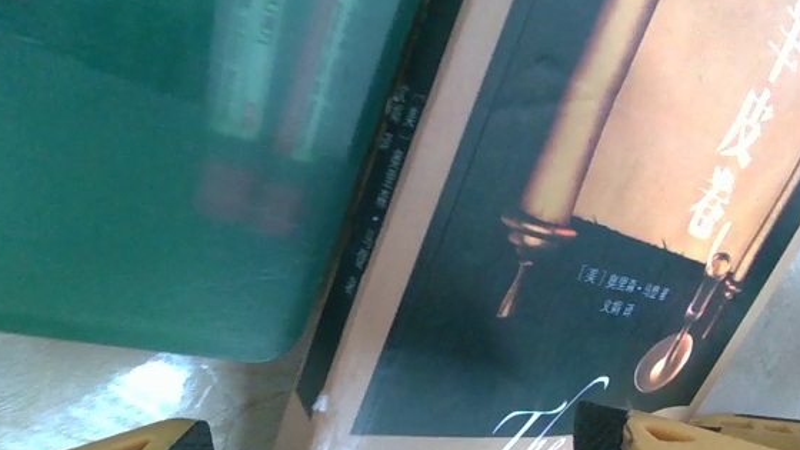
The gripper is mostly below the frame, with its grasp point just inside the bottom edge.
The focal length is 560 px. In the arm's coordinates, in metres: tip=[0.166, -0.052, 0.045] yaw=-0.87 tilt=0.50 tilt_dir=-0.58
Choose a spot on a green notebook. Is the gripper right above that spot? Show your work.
Green notebook: pixel (107, 107)
Going straight down, the gripper lands at: (387, 431)
Error right in the image ≈ -0.036 m
Error up in the image ≈ 0.055 m
Image right, in the arm's axes = (cos(yaw), sin(yaw)) = (cos(-0.87), sin(-0.87)) = (0.645, -0.764)
Image up, in the arm's axes = (-sin(yaw), cos(yaw)) = (0.764, 0.645)
Move = error right * image right + error up * image up = -0.036 * (0.645, -0.764) + 0.055 * (0.764, 0.645) = (0.019, 0.063) m
Target = tip + move = (0.166, -0.052) + (0.019, 0.063) = (0.185, 0.011) m
Distance to move = sqrt(0.019^2 + 0.063^2) = 0.066 m
Lined up (within 0.02 m)? 0.066 >= 0.02, so no
